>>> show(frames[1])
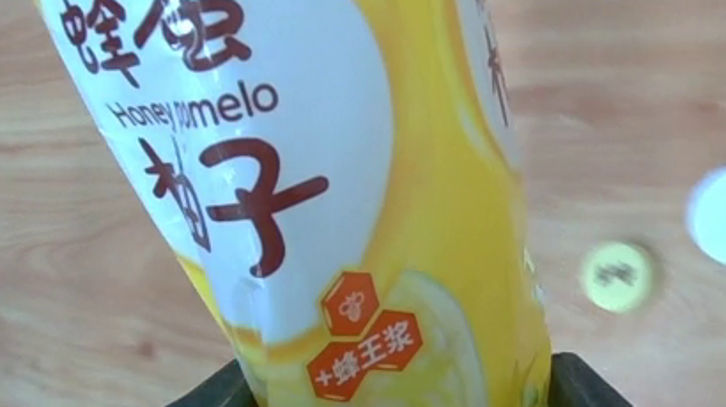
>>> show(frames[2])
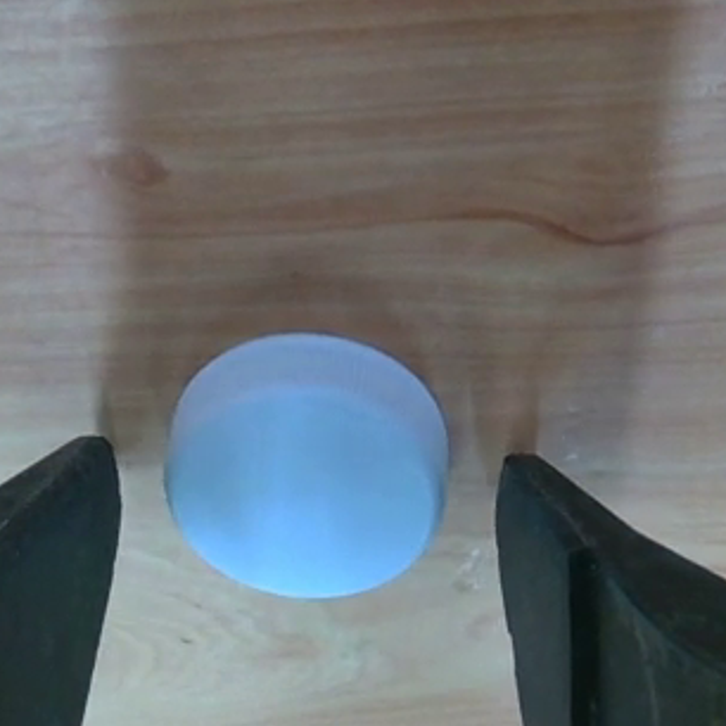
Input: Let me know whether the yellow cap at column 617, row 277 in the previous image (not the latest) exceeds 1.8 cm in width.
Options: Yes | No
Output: Yes
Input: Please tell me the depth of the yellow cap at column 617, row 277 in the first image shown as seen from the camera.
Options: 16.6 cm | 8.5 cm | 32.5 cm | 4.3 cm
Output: 32.5 cm
